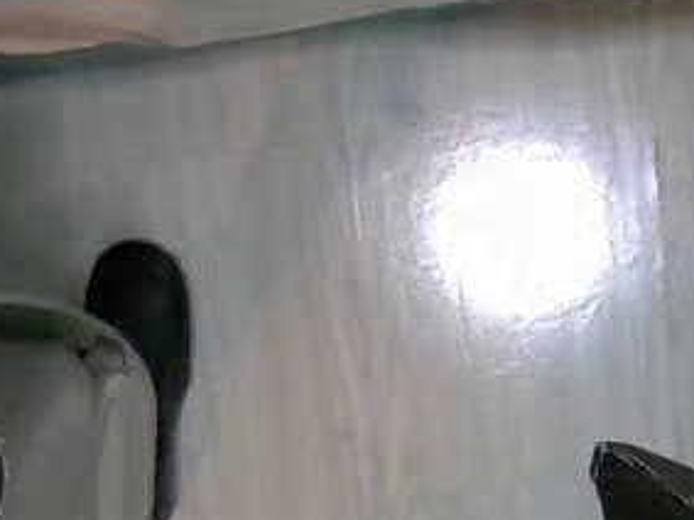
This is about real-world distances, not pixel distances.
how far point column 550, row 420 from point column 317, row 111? 245 millimetres.
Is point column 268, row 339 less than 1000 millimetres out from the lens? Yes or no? Yes.
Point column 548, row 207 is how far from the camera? 646 millimetres.
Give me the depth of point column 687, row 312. 655 millimetres.
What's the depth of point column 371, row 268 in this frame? 639 millimetres.
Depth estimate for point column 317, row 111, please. 637 millimetres.
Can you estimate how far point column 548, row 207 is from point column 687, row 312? 111 millimetres.
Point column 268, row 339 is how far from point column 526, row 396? 167 millimetres.
